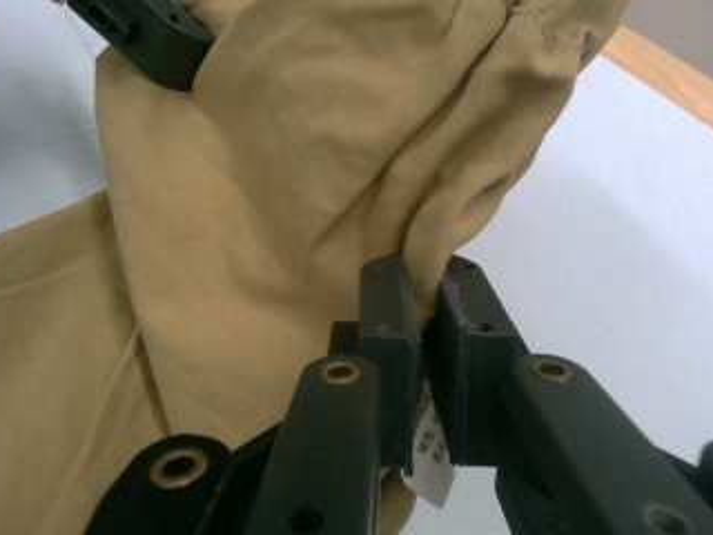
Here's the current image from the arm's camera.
<question>Find the depth of the small white label at (433, 453).</question>
<answer>Around 9.1 centimeters</answer>
<question>Find the depth of the surface at (558, 88).</question>
<answer>Around 8.9 centimeters</answer>
<question>Find the depth of the tan cloth at (290, 190).</question>
<answer>Around 12.2 centimeters</answer>
<question>Find the depth of the surface at (14, 415).</question>
<answer>Around 15.5 centimeters</answer>
<question>Find the depth of the surface at (344, 206).</question>
<answer>Around 11.2 centimeters</answer>
<question>Find the depth of the surface at (386, 266).</question>
<answer>Around 9.9 centimeters</answer>
<question>The surface at (295, 290) vs the surface at (511, 293): is the first one farther from the camera? (Y/N)</question>
<answer>N</answer>
<question>Please verify whether the lens is less than 10 centimeters from the surface at (393, 411). (Y/N)</question>
<answer>Y</answer>
